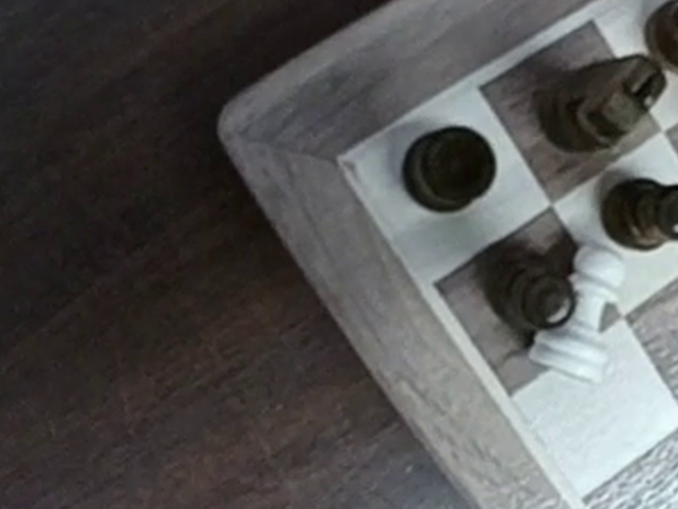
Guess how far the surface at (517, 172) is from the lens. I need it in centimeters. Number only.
15.9

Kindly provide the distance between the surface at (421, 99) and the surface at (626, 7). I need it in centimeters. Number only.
5.1

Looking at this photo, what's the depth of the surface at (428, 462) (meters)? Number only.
0.189

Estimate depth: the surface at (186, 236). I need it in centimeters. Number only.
18.8

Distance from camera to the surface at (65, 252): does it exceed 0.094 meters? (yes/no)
yes

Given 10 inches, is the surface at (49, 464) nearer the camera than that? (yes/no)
yes

